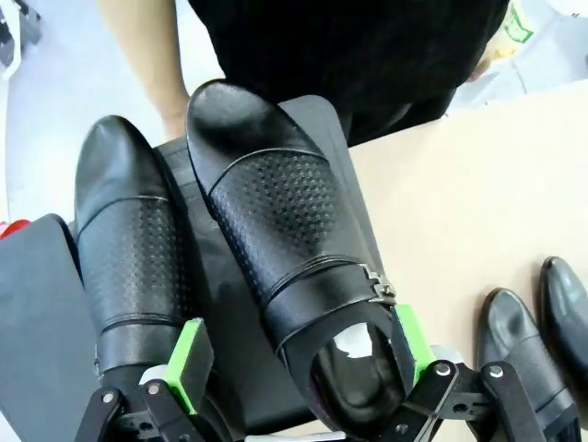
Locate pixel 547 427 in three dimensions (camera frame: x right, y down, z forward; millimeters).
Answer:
(263, 212, 222)

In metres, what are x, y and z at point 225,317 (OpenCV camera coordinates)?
(-0.052, 0.073, 0.244)

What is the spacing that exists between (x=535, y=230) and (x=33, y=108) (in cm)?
212.2

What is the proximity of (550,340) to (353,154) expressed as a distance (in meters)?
0.34

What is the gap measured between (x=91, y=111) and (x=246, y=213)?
62.70 inches

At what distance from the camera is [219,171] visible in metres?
0.20

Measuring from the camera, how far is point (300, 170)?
0.20 metres

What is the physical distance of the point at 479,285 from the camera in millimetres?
334

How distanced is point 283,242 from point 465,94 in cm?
139.7

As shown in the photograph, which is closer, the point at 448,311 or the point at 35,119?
the point at 448,311

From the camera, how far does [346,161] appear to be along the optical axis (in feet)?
0.79

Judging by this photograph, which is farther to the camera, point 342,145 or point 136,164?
point 342,145

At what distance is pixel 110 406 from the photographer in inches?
3.12

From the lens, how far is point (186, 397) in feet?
0.32

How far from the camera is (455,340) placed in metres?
0.33

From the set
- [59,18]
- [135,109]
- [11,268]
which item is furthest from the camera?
[59,18]

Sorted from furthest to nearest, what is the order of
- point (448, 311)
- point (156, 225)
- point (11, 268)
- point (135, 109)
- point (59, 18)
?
point (59, 18), point (135, 109), point (448, 311), point (11, 268), point (156, 225)

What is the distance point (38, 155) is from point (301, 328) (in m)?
1.79

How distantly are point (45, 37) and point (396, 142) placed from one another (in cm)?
229.1

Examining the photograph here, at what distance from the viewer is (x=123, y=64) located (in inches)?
54.67

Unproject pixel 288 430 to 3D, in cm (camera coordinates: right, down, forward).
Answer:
(-0.6, 22.1, 30.6)

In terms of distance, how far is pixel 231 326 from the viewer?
0.24 m

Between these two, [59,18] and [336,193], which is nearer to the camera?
[336,193]
